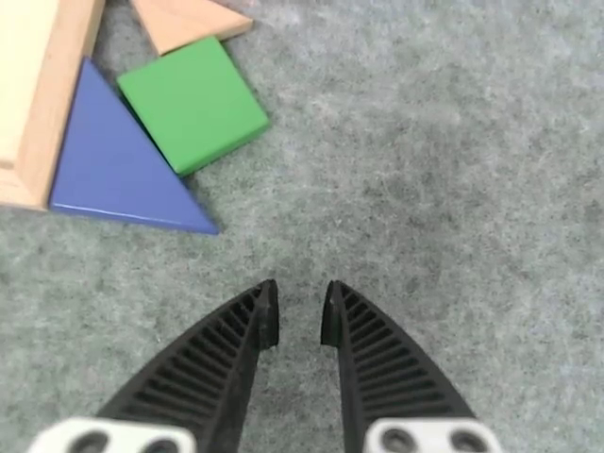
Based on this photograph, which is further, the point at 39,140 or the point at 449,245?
the point at 449,245

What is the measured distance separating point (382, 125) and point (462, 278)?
0.066 m

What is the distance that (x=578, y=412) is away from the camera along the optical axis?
167 millimetres

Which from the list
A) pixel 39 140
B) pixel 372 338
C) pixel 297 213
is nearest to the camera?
pixel 372 338

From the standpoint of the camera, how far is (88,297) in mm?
132

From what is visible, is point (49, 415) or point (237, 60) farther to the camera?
point (237, 60)

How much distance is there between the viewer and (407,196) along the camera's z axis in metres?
0.161

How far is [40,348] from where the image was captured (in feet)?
0.417

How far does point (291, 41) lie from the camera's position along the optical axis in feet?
0.516

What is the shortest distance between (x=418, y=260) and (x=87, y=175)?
11.4cm

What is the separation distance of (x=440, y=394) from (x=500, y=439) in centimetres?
9.8

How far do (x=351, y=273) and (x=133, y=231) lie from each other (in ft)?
0.245

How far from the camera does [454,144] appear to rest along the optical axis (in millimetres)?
168

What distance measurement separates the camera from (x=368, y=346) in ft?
0.334

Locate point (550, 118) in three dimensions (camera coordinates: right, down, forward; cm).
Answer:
(10.1, -4.6, 18.1)

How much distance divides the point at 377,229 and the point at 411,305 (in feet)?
0.100

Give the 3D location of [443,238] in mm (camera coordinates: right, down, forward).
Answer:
(50, 4, 162)

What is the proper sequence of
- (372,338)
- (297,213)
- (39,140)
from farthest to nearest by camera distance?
(297,213) → (39,140) → (372,338)

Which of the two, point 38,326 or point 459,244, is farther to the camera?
point 459,244

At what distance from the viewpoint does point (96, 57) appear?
0.464 feet

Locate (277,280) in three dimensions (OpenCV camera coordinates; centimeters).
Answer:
(-1.1, 1.9, 14.6)

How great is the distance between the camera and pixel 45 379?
0.127m

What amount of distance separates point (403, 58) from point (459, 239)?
7.4 cm
